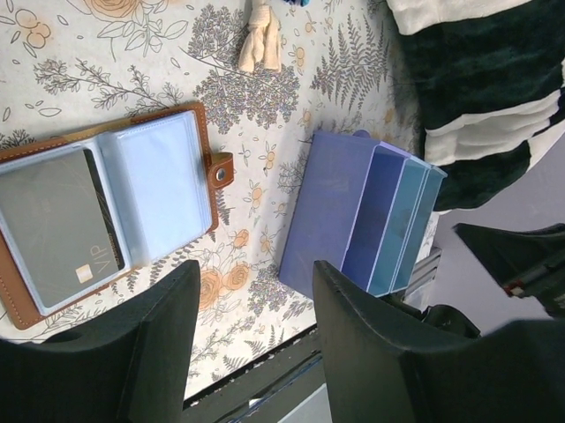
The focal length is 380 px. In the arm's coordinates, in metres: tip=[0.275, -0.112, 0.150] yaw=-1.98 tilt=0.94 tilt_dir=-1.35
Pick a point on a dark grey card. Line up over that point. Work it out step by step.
Dark grey card: at (51, 204)
Spot straight below the gripper: (102, 193)
Error right in the image ~ -0.029 m
Error up in the image ~ 0.001 m
Image right, in the arm's axes = (cos(yaw), sin(yaw)) = (cos(-1.98), sin(-1.98)) = (-0.398, -0.917)
Image up, in the arm's axes = (-sin(yaw), cos(yaw)) = (0.917, -0.398)
Move = error right * image right + error up * image up = -0.029 * (-0.398, -0.917) + 0.001 * (0.917, -0.398) = (0.012, 0.026) m
Target = tip + move = (0.275, -0.112) + (0.012, 0.026) = (0.287, -0.086) m
Length of the move = sqrt(0.012**2 + 0.026**2) = 0.029 m
Lined up before the move (within 0.02 m)? 0.029 >= 0.02, so no
